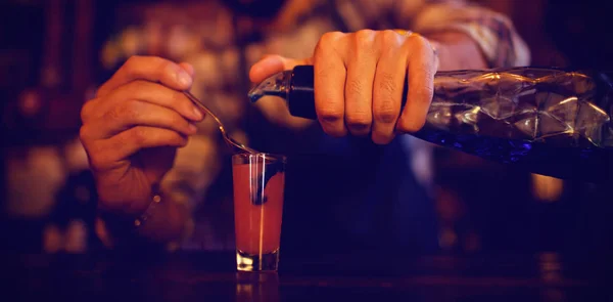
**From where the camera sits, does the dark bottle cap lie nearer than the metal bar spoon? Write 1 for yes and 0 for no.**
1

**From where the camera sits, does point 460,130 lie nearer than point 148,88? Write 1 for yes and 0 for no.**
1

**How far away does the shot glass sit from the point where this was shot? Roughly is fine.**
50 cm

